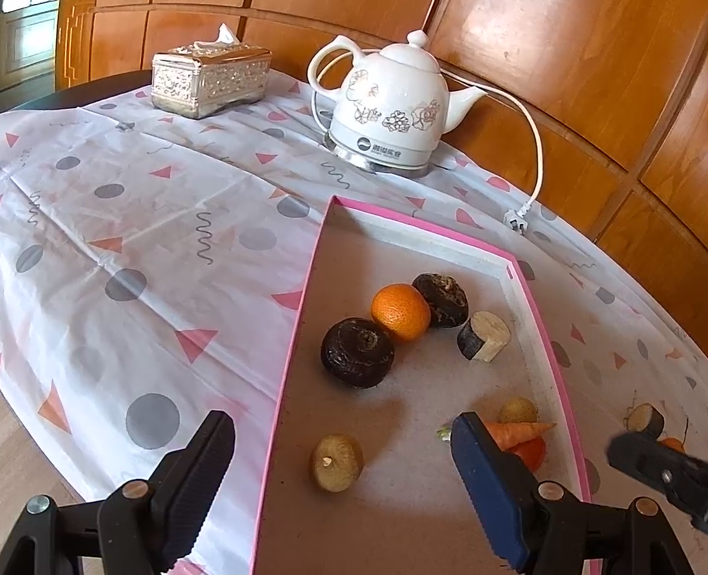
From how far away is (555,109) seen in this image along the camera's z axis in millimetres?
431

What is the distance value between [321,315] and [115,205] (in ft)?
0.70

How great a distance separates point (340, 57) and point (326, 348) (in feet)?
1.62

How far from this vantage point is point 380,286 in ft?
0.91

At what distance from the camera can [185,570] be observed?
0.12 meters

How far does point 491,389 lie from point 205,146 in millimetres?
396

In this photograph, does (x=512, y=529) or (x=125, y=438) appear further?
(x=125, y=438)

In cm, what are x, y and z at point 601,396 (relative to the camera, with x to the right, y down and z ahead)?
(24.0, 9.9, 27.8)

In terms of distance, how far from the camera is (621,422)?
10.36 inches

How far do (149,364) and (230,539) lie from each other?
4.09 inches

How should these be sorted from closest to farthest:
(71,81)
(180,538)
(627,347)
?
(180,538), (627,347), (71,81)

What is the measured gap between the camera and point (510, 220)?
17.14 inches

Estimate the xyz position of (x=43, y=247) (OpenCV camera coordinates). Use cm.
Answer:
(-24.1, -3.8, 20.6)

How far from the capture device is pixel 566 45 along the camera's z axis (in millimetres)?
370

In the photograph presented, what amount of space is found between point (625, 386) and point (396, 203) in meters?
0.33

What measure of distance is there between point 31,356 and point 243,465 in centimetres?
16.1

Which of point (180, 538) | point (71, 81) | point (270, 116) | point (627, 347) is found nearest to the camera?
point (180, 538)

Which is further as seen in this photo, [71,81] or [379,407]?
[71,81]

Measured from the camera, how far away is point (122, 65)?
0.77 meters

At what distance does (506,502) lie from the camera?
0.07 m

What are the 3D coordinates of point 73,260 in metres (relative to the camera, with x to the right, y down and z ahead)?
(-0.204, -0.025, 0.207)

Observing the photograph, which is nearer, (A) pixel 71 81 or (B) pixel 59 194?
(B) pixel 59 194

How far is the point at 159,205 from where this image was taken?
0.28m
